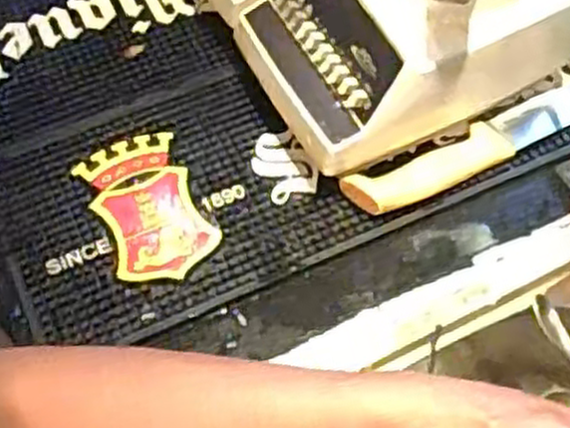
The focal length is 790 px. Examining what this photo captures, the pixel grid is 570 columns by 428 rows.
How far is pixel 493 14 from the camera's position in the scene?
53.7 cm

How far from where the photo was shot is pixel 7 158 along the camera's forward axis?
24.70 inches

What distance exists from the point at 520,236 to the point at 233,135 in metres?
0.23

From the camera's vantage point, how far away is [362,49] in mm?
552

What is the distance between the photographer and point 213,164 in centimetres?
61.8

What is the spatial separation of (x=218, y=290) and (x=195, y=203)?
0.08 metres

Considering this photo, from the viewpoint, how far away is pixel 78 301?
55.9cm

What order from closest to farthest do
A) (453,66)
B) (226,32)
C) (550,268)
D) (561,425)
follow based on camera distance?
(561,425) < (453,66) < (550,268) < (226,32)

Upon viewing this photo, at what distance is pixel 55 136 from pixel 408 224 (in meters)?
0.29

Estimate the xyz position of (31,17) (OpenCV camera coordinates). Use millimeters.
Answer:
(-231, -179, 698)

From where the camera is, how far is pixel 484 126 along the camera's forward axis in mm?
618

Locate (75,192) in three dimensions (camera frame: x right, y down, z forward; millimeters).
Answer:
(-165, -17, 610)

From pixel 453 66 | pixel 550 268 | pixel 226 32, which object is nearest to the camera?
pixel 453 66

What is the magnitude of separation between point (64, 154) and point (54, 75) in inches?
3.42

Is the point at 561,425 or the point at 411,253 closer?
the point at 561,425

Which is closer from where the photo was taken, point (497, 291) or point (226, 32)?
point (497, 291)

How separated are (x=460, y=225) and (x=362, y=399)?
239 mm

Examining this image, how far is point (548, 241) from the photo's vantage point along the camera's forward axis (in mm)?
597

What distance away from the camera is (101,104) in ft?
2.14

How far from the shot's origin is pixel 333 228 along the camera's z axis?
0.59 meters

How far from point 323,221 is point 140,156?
0.509ft

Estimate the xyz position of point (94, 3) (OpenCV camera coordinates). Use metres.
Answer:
(-0.177, -0.195, 0.712)

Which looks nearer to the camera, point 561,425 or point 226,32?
point 561,425
